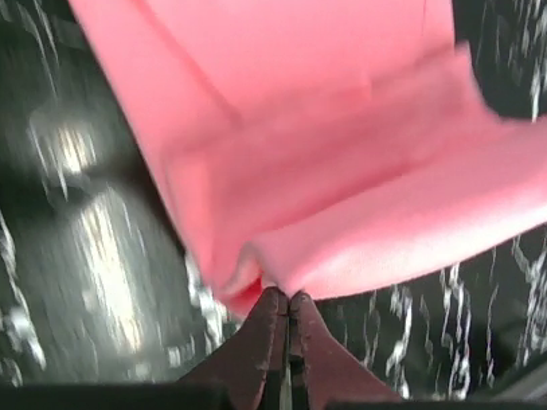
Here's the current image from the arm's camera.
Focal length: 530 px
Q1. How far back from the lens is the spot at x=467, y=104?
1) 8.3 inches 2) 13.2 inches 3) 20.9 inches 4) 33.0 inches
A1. 2

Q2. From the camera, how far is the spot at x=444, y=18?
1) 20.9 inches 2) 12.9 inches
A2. 2

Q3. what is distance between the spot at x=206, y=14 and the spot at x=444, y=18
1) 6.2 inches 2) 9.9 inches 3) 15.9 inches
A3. 1

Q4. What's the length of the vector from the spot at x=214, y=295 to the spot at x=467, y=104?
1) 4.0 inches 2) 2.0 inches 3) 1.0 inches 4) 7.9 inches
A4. 4

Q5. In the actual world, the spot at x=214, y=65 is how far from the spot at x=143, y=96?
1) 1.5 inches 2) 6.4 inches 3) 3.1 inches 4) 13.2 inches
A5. 1

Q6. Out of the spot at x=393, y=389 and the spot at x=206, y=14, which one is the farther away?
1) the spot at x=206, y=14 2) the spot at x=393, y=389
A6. 1

